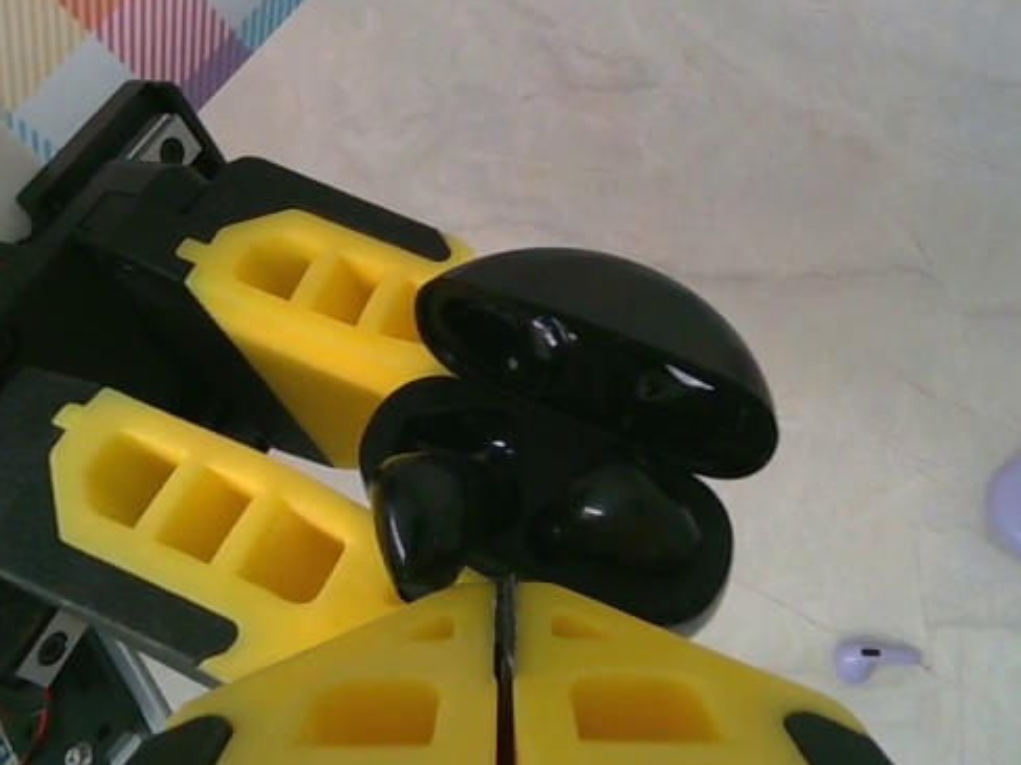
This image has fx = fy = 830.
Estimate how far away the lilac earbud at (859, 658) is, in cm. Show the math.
Real span: about 3.0 cm
Edges: (834, 667), (902, 645)
Apparent span = sqrt((902 - 834)^2 + (667 - 645)^2) = 71 px
Distance from the camera = focal length * real span / apparent span = 830 * 3.0 / 71 = 35.1 cm
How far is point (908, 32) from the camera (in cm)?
47.3
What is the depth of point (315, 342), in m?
0.114
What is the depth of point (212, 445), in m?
0.104
